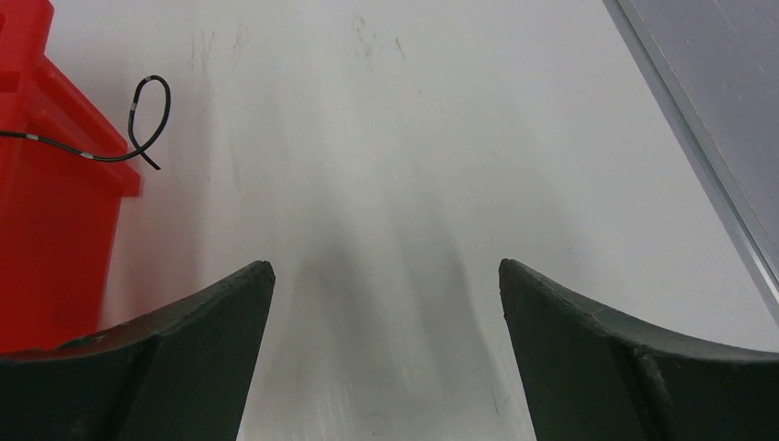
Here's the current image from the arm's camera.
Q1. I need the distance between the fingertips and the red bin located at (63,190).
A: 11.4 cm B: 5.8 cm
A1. A

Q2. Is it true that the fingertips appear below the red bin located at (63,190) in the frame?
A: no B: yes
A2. B

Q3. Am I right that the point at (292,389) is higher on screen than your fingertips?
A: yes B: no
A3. B

